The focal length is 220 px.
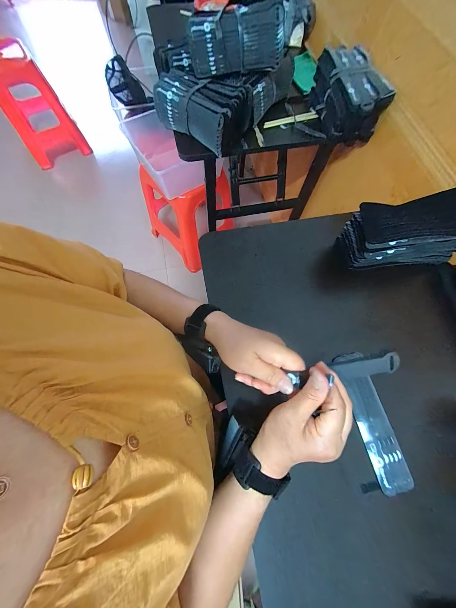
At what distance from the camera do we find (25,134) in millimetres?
1257

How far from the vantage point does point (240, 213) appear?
79.5 centimetres

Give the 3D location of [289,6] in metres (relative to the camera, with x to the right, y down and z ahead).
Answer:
(0.174, -0.849, 0.631)

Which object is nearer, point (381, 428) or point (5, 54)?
point (381, 428)

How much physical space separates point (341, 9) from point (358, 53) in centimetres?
40.2

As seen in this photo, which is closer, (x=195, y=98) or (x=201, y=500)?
(x=201, y=500)

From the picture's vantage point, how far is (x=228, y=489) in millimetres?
268

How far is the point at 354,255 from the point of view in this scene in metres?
0.413

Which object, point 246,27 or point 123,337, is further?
point 246,27

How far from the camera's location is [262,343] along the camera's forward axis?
269 mm

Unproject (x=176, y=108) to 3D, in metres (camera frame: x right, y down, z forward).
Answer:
(-0.120, -0.458, 0.519)

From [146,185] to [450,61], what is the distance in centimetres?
96.9

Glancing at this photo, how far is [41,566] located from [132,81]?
1.445 meters

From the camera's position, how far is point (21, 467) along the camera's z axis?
0.138 metres

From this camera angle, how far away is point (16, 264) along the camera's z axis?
18.6 cm

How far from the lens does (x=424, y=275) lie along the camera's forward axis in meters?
0.445

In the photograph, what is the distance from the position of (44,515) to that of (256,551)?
52.8cm

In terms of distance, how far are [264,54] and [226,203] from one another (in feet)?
1.640

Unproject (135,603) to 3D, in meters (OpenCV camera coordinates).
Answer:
(-0.067, 0.217, 0.160)

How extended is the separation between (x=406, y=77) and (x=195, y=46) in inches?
17.83

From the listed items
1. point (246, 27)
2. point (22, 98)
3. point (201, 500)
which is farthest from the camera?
point (22, 98)

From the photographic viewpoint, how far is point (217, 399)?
56.7cm

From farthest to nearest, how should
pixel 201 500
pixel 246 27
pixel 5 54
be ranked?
pixel 5 54
pixel 246 27
pixel 201 500
